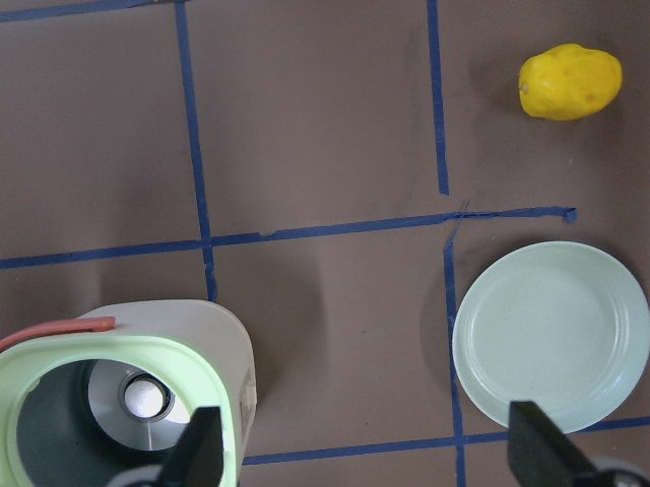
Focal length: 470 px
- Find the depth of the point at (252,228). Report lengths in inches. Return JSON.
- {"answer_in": 18.6}
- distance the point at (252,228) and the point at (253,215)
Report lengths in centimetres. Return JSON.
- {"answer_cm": 1.3}
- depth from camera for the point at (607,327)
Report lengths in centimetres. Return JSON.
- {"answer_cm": 47.3}
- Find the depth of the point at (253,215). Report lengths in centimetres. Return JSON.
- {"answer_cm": 47.1}
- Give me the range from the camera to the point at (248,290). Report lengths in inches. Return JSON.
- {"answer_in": 18.8}
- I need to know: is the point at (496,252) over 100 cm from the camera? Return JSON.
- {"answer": false}
